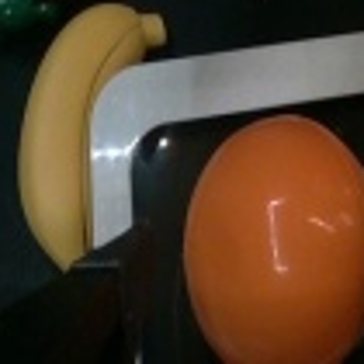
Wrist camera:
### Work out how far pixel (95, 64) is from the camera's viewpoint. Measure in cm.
20.3 cm.

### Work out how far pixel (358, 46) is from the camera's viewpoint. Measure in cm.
18.6 cm.

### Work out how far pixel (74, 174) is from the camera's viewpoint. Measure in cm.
19.6 cm.

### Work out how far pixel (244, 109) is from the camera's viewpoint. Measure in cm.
18.6 cm.

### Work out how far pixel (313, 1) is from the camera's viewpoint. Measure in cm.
22.8 cm.

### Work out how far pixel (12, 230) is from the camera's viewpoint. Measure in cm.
21.6 cm.

